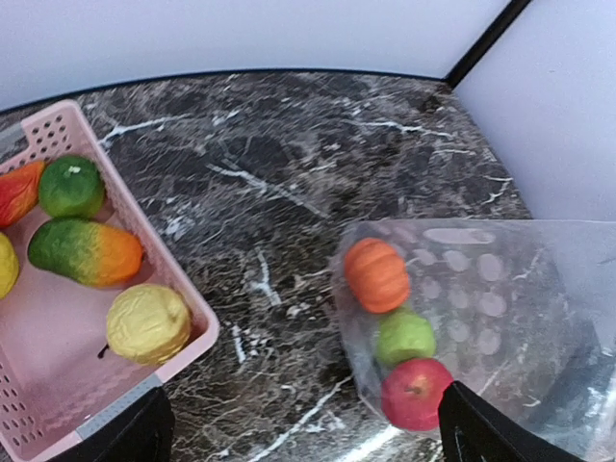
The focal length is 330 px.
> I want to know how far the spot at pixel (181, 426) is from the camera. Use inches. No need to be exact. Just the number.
10
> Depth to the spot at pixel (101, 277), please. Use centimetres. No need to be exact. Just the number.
26
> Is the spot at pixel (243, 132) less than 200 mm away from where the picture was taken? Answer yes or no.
no
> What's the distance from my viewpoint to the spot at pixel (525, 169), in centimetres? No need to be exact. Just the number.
66
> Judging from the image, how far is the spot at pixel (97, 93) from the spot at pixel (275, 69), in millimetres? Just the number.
294
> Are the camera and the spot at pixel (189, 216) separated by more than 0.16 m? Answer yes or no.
yes
